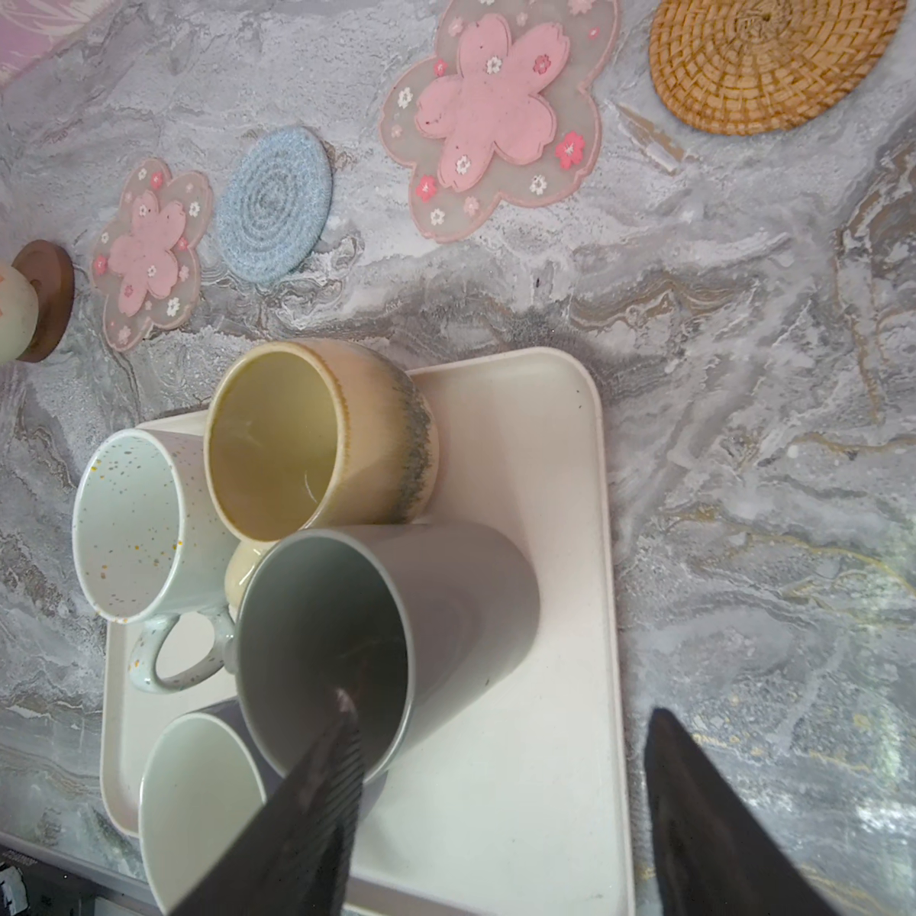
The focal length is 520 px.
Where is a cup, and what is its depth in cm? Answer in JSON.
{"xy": [151, 539], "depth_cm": 30.2}
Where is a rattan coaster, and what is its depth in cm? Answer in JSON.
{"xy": [756, 65], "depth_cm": 23.9}
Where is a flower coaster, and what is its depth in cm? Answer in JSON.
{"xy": [491, 122], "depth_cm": 30.0}
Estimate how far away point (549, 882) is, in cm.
24.3
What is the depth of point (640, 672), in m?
0.24
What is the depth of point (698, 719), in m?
0.23
